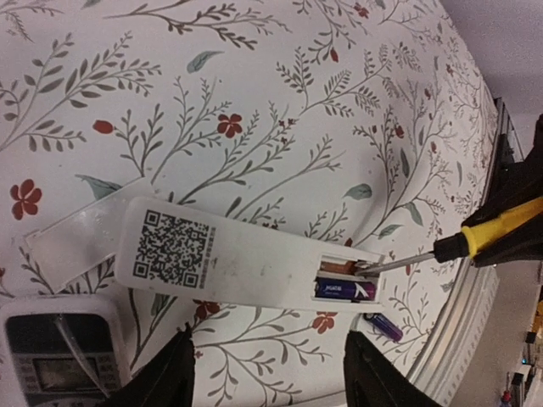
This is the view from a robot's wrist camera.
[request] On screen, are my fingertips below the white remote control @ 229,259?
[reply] Yes.
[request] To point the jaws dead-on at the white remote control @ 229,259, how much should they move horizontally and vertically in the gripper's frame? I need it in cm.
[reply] Move the gripper 1.6 centimeters to the left and 1.6 centimeters up.
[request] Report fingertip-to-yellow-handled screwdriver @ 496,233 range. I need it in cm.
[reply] Around 12.9 centimeters to the yellow-handled screwdriver @ 496,233.
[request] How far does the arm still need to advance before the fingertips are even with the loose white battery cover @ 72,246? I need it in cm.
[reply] Around 2.1 centimeters to go.
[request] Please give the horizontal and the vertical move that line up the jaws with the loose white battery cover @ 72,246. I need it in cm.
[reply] It needs 8.4 centimeters to the left and 2.5 centimeters up.
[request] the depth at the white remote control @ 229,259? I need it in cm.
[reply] It's 11.5 centimeters away.
